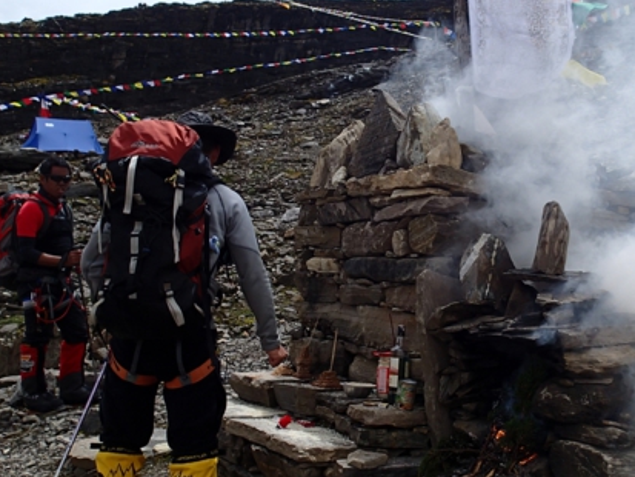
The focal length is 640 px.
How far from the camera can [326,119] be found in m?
17.3

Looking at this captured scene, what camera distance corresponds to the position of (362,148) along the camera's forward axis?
4693 mm

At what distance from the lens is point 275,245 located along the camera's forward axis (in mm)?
10499

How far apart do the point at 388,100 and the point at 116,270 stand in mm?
2556

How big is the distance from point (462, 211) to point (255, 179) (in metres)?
10.2

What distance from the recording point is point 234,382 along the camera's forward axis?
4780mm

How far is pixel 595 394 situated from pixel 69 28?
84.7 ft

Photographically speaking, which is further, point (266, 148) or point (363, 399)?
point (266, 148)

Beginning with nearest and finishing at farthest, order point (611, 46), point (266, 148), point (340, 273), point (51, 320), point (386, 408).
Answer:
point (386, 408), point (340, 273), point (51, 320), point (611, 46), point (266, 148)

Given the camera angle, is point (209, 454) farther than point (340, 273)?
No

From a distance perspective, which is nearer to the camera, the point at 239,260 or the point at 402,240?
the point at 239,260

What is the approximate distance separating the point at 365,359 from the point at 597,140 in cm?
440

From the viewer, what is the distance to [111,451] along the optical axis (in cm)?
306

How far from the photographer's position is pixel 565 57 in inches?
197

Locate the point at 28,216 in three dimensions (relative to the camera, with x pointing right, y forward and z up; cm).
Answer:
(-243, 584, 19)

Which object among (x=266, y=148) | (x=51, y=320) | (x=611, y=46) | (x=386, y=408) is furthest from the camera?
(x=266, y=148)

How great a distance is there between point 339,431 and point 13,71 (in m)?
25.2

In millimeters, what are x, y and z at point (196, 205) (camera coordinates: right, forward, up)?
(-508, 2831, 142)

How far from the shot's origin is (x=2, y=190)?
13665mm

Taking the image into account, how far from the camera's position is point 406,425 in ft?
11.0

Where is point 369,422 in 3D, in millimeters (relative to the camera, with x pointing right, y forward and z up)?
(283, 3378, -969)

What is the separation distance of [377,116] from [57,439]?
3725 millimetres

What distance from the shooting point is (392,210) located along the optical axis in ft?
13.1
